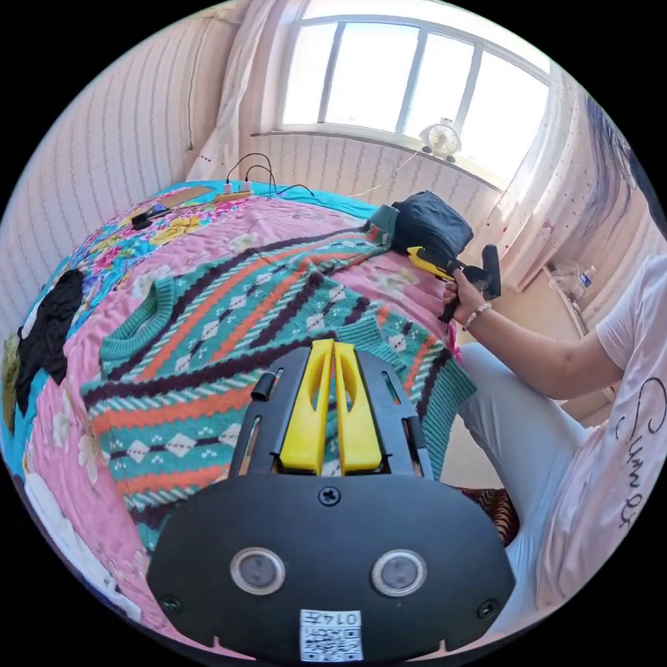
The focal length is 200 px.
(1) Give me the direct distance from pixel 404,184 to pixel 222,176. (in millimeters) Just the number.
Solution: 1677
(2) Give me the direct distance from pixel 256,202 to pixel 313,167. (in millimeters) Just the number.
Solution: 1057
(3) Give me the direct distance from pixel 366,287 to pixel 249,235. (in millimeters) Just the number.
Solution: 456
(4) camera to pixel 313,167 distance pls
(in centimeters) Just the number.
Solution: 145.4
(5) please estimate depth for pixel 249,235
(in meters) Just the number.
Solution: 0.624
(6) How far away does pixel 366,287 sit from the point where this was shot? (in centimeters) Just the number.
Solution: 51.6
